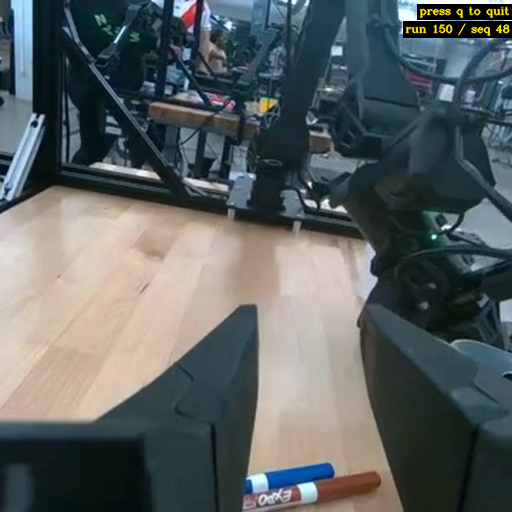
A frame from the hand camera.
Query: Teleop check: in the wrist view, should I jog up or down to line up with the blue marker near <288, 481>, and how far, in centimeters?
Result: down 17.8 cm
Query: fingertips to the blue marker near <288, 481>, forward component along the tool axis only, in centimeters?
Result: ~12.4 cm
